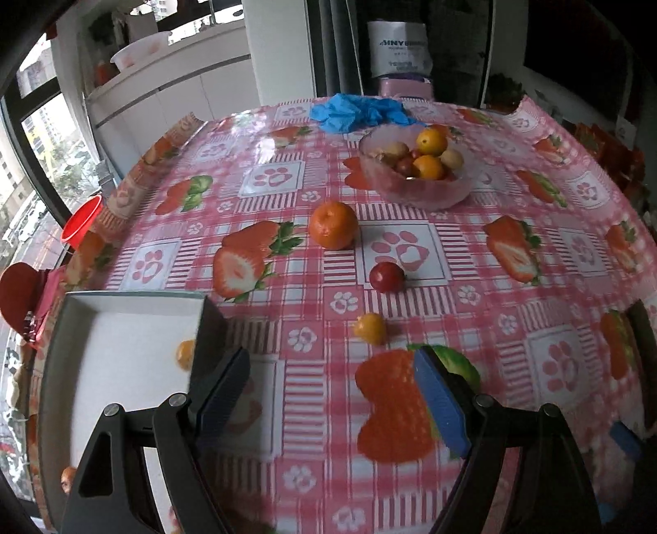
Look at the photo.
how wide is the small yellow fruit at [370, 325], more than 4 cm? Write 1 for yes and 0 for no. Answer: 0
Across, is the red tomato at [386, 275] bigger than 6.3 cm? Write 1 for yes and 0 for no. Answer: 0
